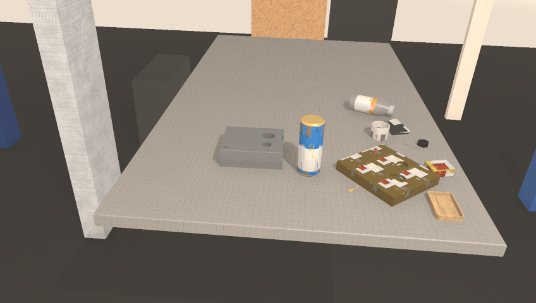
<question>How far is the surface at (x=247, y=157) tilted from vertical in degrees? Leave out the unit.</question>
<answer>0</answer>
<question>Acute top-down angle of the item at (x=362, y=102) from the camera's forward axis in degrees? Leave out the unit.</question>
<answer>63</answer>
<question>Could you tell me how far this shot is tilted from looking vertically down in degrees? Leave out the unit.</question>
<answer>60</answer>
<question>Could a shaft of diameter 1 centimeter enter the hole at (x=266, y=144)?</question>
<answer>yes</answer>
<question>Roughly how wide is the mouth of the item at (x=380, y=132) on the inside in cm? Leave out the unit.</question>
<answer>4</answer>
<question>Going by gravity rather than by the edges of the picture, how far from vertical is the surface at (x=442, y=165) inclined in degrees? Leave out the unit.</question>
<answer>90</answer>
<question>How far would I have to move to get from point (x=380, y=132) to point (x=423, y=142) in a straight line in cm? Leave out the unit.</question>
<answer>12</answer>
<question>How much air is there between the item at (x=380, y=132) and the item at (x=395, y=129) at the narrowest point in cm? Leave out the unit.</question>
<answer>2</answer>
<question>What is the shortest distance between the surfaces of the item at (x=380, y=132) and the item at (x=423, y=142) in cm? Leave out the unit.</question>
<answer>8</answer>
